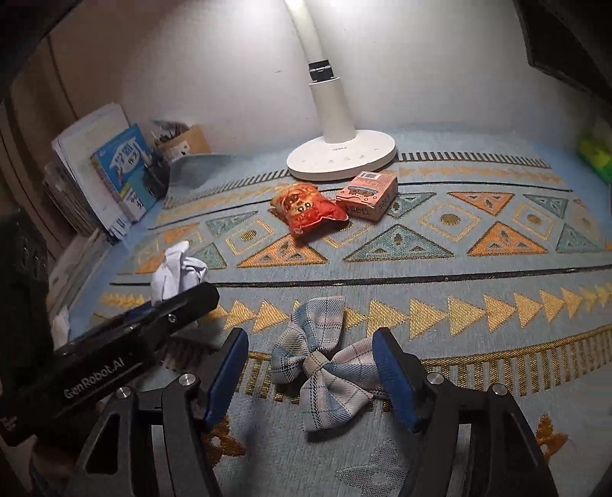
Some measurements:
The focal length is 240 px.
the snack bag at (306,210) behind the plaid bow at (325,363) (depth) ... 82 mm
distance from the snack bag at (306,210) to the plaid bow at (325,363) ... 131 mm
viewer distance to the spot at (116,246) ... 403 mm
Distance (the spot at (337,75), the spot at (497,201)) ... 307 mm
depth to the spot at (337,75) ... 283 mm
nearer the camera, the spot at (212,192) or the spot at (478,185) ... the spot at (478,185)
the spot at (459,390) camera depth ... 66 mm
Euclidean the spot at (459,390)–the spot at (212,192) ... 421 mm
